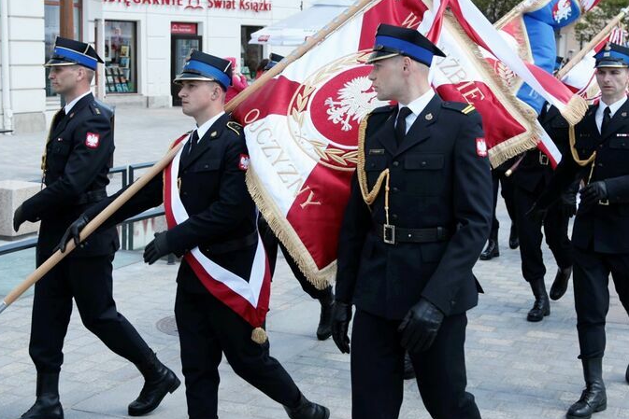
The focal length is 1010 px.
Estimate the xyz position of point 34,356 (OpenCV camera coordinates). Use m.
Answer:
(-1.46, 0.77, 5.36)

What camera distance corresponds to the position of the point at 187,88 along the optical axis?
15.5ft

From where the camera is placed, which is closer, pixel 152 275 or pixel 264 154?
pixel 264 154

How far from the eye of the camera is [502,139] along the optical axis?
16.7 ft

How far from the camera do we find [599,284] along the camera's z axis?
5.78 m

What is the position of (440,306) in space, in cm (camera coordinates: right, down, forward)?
(48, 37, 383)

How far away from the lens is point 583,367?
5837 millimetres

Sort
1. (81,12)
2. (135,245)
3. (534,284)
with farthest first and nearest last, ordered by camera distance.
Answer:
(81,12) > (135,245) > (534,284)

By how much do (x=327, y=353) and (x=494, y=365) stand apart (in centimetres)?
112

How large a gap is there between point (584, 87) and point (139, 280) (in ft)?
13.4

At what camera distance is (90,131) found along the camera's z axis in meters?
5.19

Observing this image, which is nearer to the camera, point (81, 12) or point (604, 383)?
point (604, 383)

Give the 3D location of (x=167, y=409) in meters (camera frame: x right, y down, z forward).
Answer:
(-0.81, 1.11, 5.69)

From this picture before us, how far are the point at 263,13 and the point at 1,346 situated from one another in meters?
27.6

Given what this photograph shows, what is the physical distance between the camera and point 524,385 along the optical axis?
20.2ft

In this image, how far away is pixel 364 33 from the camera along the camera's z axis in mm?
5176

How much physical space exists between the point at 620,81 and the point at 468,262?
8.56 feet

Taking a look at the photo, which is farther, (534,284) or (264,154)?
(534,284)

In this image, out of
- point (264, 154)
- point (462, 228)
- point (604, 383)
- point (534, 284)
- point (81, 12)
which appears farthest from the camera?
point (81, 12)

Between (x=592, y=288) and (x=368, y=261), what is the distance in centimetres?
214

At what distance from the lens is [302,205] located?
15.2 feet

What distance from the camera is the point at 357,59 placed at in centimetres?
513

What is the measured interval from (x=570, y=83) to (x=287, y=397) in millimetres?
4117
